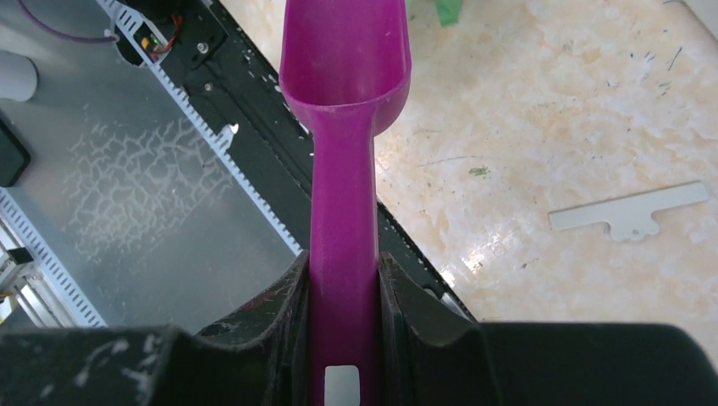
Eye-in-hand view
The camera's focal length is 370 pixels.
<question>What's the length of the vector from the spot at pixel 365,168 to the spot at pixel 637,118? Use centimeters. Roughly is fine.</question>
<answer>Just about 39cm.</answer>
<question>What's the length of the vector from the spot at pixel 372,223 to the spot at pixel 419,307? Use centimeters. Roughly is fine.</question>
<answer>Just about 4cm.</answer>
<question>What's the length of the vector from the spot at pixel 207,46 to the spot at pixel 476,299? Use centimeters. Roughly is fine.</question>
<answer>Just about 47cm.</answer>
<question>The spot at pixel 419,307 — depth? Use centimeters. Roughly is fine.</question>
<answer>About 9cm.</answer>
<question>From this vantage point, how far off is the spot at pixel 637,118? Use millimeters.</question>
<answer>382mm from the camera.</answer>
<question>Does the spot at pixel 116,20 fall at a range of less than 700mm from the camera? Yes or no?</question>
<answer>yes</answer>
